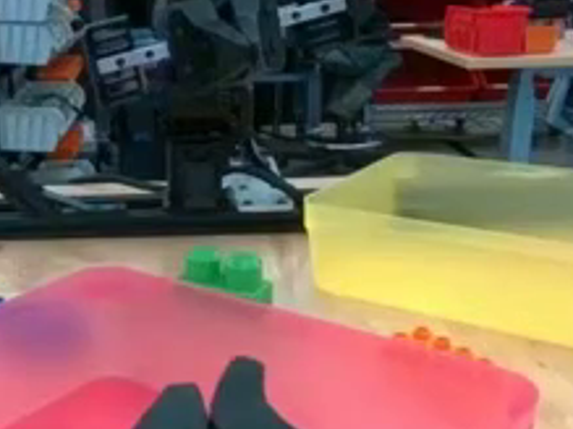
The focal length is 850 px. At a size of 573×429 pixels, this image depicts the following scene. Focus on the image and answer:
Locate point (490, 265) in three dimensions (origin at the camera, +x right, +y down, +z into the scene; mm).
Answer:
(123, 33, 562)

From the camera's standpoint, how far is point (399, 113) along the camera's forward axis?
4192mm

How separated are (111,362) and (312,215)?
19.4 cm

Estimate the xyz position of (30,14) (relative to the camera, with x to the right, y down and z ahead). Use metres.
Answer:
(-0.914, -0.717, 2.943)

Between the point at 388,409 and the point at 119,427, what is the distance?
0.141m

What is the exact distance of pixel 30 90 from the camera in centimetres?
328.9

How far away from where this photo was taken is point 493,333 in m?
0.572

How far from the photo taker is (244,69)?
538 millimetres

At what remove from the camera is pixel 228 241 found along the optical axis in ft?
2.405

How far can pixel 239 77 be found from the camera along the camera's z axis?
0.549 m

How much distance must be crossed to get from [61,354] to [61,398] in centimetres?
2.6

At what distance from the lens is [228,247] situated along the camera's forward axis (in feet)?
2.381

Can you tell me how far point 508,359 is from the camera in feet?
1.759

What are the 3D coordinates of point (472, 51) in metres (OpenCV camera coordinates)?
(0.535, -0.486, 2.733)

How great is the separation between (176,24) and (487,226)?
0.332m

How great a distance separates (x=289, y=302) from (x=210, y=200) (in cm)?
17.8

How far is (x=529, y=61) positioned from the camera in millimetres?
2555
